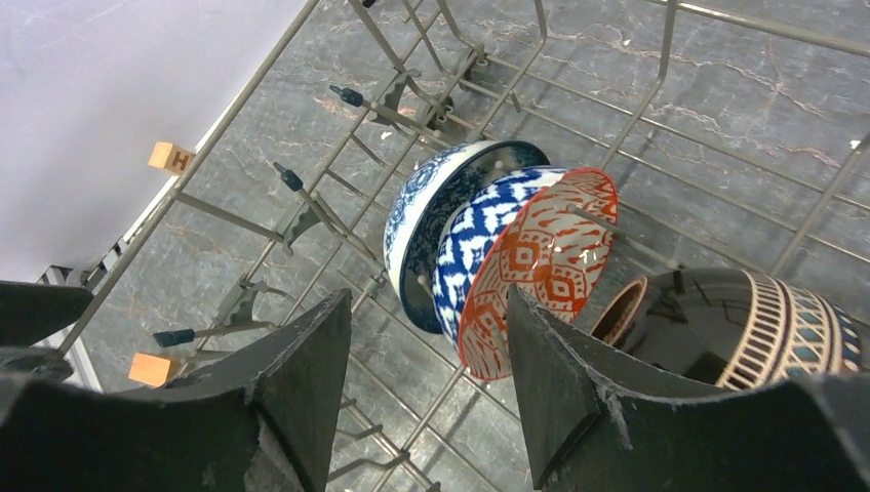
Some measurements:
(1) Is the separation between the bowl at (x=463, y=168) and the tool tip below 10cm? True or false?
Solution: true
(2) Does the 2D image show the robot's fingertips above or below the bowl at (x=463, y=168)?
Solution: The robot's fingertips appear below the bowl at (x=463, y=168) in the 2D image.
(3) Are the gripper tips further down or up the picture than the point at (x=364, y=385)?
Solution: In the picture, the gripper tips appear further up.
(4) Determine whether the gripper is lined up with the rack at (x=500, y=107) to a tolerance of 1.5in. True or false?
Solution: false
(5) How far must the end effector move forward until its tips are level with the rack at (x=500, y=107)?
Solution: Estimated 20.2cm.
